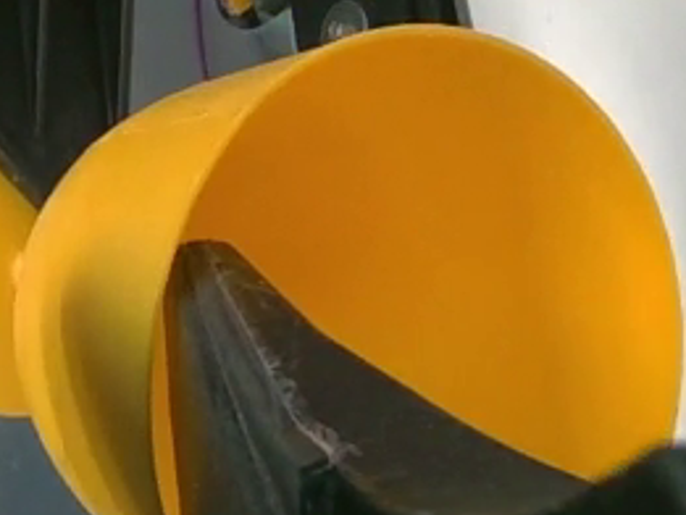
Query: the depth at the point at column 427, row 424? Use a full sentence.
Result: The distance between the camera and the point at column 427, row 424 comes out to 8.6 cm.
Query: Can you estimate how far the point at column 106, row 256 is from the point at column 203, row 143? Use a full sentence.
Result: Taking depth into account, the point at column 203, row 143 and the point at column 106, row 256 are 2.1 cm apart.
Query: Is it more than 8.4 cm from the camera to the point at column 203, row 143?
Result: yes
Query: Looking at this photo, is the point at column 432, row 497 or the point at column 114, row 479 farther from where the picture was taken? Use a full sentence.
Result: Of the point at column 432, row 497 and the point at column 114, row 479, the more remote from the camera is the point at column 114, row 479.
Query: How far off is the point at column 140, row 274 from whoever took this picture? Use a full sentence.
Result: The camera depth at the point at column 140, row 274 is 14.0 cm.
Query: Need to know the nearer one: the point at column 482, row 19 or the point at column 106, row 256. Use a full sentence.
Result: In this photo, of the point at column 482, row 19 and the point at column 106, row 256, the one closer to the camera is the point at column 106, row 256.
